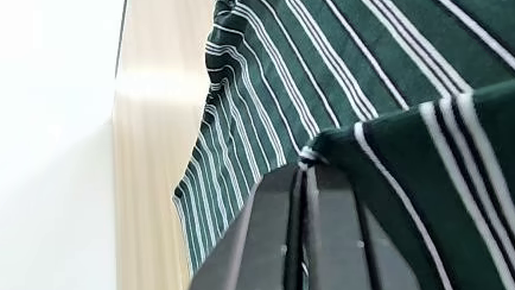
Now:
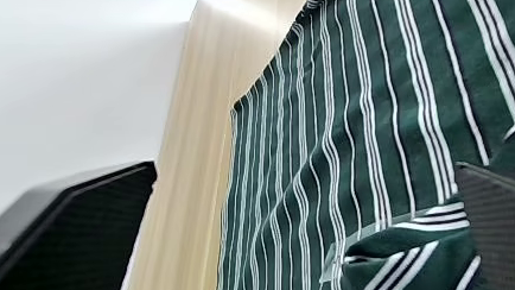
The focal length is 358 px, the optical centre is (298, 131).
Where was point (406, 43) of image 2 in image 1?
[297, 109]
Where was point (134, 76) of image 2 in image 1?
[68, 189]
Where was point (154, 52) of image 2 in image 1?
[83, 158]
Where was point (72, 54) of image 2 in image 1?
out of view
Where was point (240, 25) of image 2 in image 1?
[160, 113]
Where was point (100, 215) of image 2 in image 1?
on the gripper
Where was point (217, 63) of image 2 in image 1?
[149, 154]
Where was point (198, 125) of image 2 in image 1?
[147, 220]
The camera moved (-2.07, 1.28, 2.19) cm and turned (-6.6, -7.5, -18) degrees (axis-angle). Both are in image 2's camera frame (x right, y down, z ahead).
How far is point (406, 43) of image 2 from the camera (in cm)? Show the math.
Match in image 1: (297, 109)
Lens distortion: small
Corrected for the turn = (297, 109) rotated by (6.6, 7.5, 18) degrees = (357, 76)
Shift in x = 357 - 406 = -49 px
Pixels from centre = 357 - 298 = 59 px
Depth = (focal length * move right - pixels from centre * move ahead) / shift = (358 * (-2.07) - 59 * 2.19) / (-49) = (-741.06 - 129.21) / (-49) = -870.27 / (-49) = 17.8 cm
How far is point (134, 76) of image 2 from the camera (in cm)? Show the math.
Match in image 1: (68, 189)
Lens distortion: small
Corrected for the turn = (68, 189) rotated by (6.6, 7.5, 18) degrees = (129, 84)
Shift in y = 84 - 76 = 8 px, too small to triangulate
Depth: about 77.2 cm
